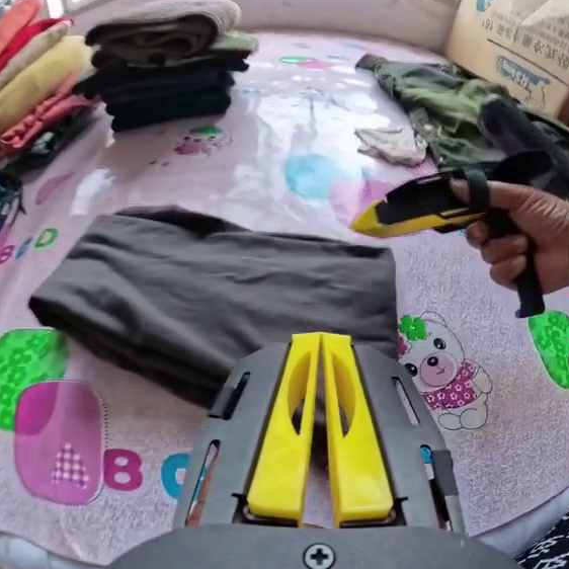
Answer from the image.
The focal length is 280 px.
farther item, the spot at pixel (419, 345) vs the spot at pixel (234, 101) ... spot at pixel (234, 101)
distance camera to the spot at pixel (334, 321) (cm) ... 30.1
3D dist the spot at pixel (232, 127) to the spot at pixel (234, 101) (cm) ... 17.4
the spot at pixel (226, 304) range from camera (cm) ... 29.0
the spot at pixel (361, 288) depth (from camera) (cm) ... 33.2
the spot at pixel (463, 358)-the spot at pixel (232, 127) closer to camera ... spot at pixel (463, 358)
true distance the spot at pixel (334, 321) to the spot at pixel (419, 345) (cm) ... 12.0
